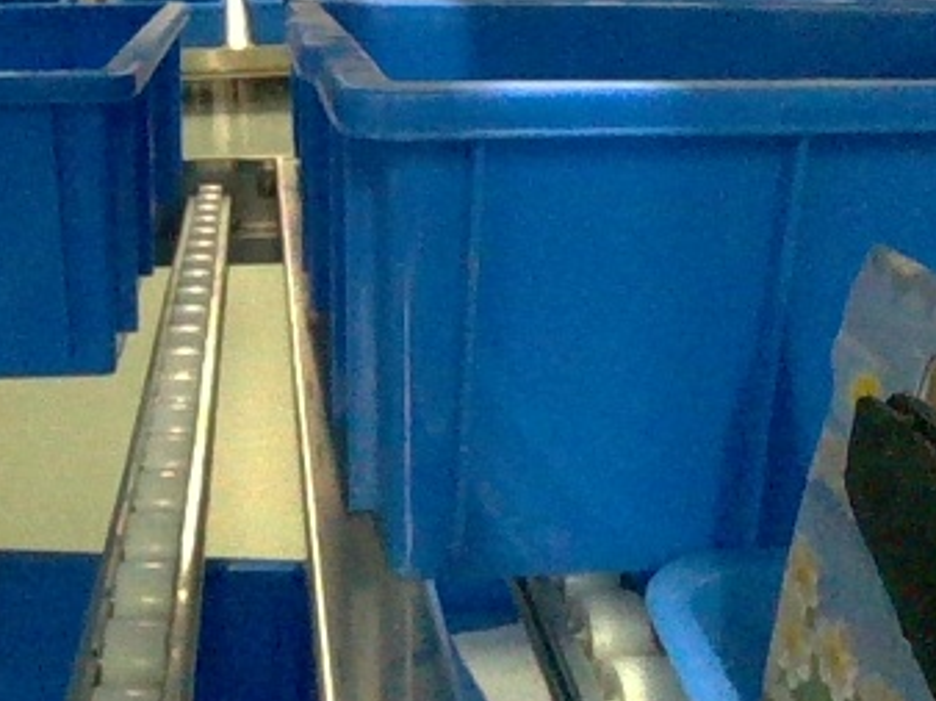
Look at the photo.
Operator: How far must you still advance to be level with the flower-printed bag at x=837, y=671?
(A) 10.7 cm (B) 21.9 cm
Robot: (A)
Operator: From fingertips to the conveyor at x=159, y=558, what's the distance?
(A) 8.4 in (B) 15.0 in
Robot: (B)
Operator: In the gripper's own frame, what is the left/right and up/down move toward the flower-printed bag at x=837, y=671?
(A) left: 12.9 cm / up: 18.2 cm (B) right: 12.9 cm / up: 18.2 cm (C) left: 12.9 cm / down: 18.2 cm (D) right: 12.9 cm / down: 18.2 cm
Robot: (D)
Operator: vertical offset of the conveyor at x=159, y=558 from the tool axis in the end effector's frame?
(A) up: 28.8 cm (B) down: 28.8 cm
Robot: (B)
